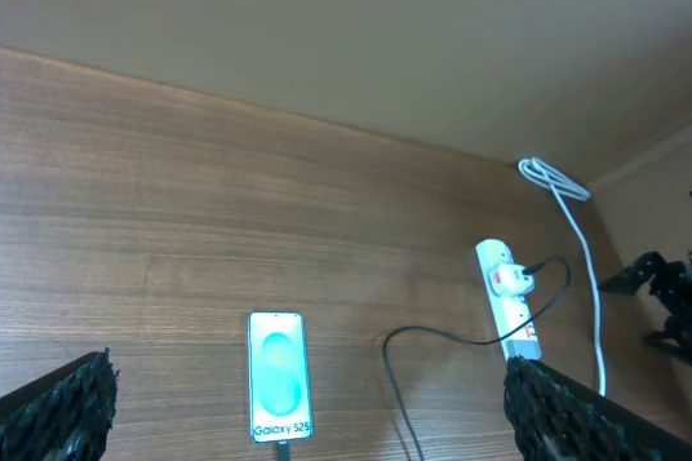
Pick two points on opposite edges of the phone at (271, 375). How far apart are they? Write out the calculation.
Actual size: about 6.9 cm
Endpoints: (250, 377), (308, 373)
Apparent size = sqrt((308 - 250)^2 + (377 - 373)^2) = 58 px
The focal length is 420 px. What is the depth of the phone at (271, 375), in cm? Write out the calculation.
Depth = focal length * actual size / apparent size = 420 * 6.9 / 58 = 50.0 cm
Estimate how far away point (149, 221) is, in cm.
52.2
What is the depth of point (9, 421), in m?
0.07
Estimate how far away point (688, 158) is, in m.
0.80
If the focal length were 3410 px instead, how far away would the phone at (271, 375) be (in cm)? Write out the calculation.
Depth = focal length * actual size / apparent size = 3410 * 6.9 / 58 = 405.7 cm
